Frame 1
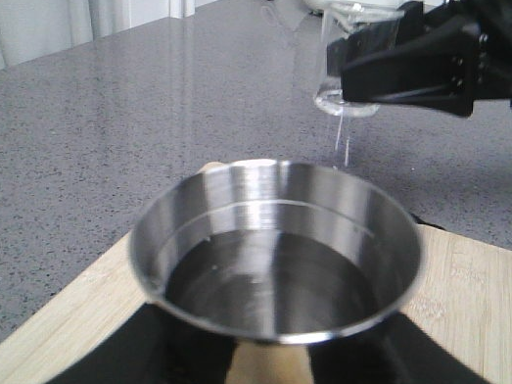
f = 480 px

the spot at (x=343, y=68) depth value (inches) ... 10.7
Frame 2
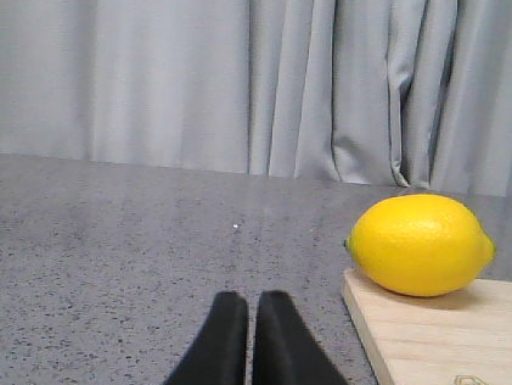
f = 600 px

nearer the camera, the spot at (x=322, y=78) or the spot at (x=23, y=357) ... spot at (x=23, y=357)
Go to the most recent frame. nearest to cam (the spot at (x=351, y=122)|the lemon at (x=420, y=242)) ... lemon at (x=420, y=242)
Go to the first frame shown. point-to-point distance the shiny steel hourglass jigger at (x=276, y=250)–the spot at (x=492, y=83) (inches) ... 7.4
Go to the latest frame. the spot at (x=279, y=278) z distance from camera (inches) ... 18.1
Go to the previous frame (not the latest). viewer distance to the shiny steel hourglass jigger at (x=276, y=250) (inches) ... 5.0
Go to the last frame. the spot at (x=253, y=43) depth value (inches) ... 28.6
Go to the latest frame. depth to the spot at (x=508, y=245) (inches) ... 23.3
